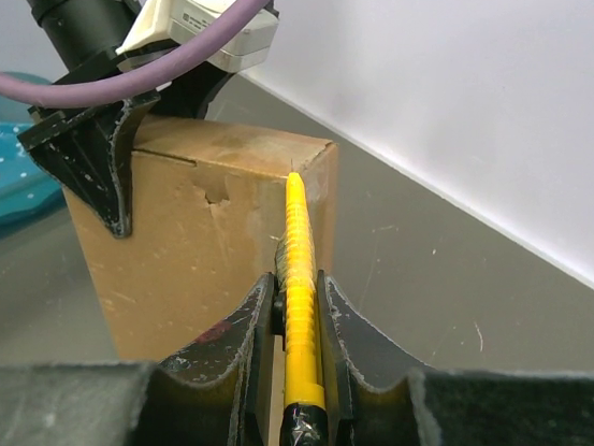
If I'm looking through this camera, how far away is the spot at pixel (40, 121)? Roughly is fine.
25cm
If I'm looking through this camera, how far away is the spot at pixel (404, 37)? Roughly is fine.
65cm
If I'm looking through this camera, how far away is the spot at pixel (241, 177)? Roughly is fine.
23cm
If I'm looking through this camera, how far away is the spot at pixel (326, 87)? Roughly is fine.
79cm
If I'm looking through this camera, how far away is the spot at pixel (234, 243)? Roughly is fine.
26cm
